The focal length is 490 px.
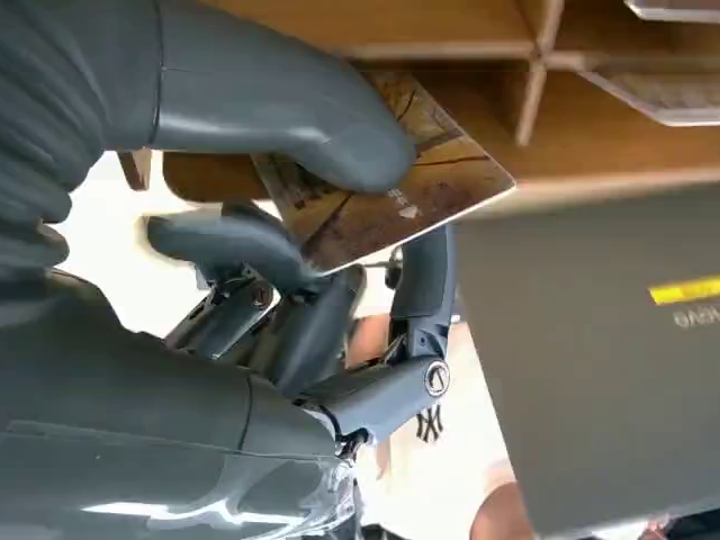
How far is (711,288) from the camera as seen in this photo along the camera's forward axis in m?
0.354

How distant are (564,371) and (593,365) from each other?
22 millimetres

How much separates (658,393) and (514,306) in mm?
114

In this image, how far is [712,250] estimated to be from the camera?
37.6 cm

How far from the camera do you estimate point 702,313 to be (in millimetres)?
341

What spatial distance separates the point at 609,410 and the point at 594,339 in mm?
54

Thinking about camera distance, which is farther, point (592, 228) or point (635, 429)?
point (592, 228)

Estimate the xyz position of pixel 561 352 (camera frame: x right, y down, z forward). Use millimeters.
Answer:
(145, 59, 336)

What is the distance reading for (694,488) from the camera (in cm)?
27.0

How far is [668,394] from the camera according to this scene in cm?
30.7

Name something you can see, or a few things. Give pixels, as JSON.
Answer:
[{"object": "brown patterned card", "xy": [410, 197]}]

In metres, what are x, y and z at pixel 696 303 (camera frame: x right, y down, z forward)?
(0.257, 0.025, 0.347)

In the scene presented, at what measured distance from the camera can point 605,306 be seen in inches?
13.97

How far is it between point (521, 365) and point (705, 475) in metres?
0.127

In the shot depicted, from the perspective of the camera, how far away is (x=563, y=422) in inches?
12.02

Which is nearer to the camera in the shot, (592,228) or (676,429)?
(676,429)

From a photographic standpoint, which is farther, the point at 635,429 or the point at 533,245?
the point at 533,245

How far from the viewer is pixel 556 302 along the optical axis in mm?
363
